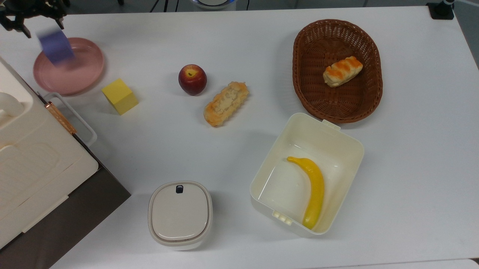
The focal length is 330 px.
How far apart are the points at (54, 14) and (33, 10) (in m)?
0.051
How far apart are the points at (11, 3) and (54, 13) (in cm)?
11.5
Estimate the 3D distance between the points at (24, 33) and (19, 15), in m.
0.070
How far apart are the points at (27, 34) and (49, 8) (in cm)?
9.4
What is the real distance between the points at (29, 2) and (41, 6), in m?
0.047
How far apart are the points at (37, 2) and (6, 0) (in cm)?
6.9
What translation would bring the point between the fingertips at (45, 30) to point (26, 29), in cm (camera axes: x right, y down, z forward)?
-3.4, 0.4, -2.2
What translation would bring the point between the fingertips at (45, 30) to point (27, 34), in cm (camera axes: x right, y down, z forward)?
-3.1, 1.8, -2.3
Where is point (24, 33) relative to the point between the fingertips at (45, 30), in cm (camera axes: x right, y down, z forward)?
-3.3, 1.6, -3.1
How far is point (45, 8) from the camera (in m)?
0.795
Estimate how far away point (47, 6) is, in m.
0.796
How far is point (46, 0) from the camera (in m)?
0.765
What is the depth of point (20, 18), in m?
0.768
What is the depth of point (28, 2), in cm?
71.7
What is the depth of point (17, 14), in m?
0.762
